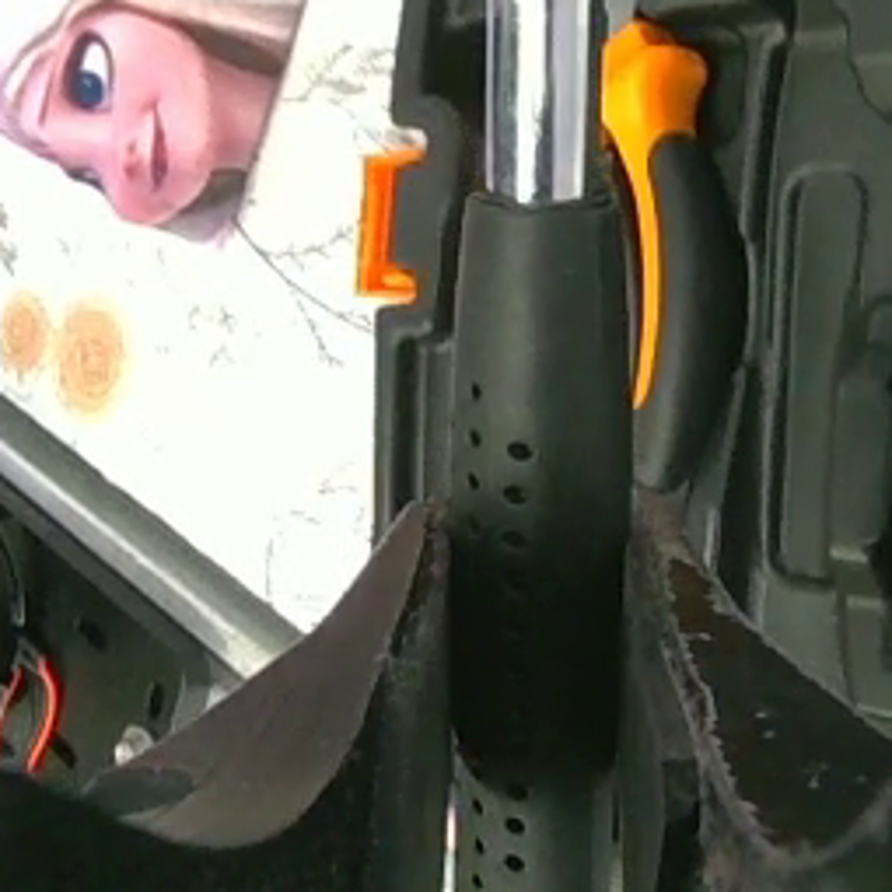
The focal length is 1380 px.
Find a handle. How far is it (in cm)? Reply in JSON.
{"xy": [655, 82], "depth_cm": 27.0}
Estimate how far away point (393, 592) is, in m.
0.12
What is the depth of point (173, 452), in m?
0.40
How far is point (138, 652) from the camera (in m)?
0.39
